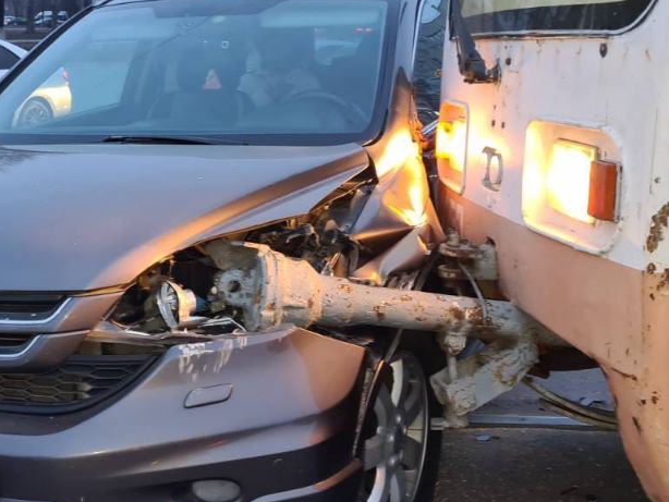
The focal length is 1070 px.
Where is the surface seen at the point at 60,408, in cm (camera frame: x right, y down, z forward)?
(-69, 40, 263)

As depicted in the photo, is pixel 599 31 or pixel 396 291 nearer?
pixel 599 31

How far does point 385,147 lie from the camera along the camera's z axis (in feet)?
11.8

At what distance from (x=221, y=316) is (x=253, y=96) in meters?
1.35

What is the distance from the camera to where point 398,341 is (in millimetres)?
3199

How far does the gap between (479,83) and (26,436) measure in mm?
1643

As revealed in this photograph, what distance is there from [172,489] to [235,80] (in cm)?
188

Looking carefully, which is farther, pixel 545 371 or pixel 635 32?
pixel 545 371

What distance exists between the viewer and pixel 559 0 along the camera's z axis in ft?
9.03

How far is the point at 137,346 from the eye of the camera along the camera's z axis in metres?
2.67

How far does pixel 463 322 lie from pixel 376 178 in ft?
2.03

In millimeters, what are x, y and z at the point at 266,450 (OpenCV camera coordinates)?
(-168, 488, 2616)

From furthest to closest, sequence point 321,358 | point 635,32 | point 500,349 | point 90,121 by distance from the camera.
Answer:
point 90,121, point 500,349, point 321,358, point 635,32

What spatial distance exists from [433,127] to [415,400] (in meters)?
1.13

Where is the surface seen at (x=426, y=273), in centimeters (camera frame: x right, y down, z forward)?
(30, 8, 356)

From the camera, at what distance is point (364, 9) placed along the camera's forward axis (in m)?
4.25

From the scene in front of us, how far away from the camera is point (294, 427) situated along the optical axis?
2656 millimetres

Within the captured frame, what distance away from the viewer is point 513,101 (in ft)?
9.74

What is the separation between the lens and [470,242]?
3397 millimetres

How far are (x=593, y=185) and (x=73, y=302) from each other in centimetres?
126

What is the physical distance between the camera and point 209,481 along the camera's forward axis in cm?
263

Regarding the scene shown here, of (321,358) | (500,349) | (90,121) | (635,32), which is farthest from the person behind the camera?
(90,121)

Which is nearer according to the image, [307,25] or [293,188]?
[293,188]
